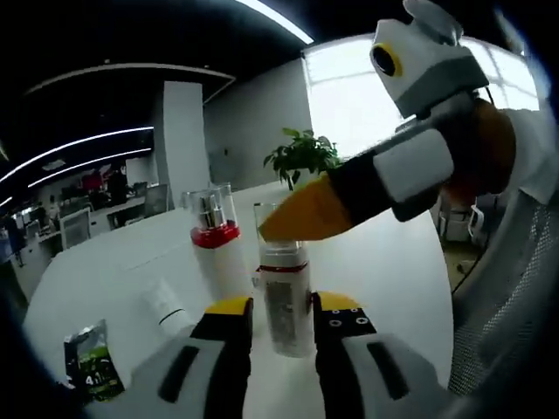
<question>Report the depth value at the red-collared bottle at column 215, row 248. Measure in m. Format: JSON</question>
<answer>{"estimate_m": 0.135}</answer>
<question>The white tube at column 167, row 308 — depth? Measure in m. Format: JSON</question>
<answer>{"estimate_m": 0.170}</answer>
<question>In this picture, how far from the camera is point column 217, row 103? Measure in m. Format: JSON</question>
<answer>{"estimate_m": 3.257}</answer>
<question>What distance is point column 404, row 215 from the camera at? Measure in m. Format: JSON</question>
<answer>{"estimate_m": 0.069}</answer>
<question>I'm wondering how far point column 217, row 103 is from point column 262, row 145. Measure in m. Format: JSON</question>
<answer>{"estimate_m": 1.641}</answer>
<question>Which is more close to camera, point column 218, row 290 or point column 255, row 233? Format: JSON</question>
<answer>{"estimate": "point column 218, row 290"}</answer>
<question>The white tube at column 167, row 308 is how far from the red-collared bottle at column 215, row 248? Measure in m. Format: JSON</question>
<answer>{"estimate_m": 0.134}</answer>
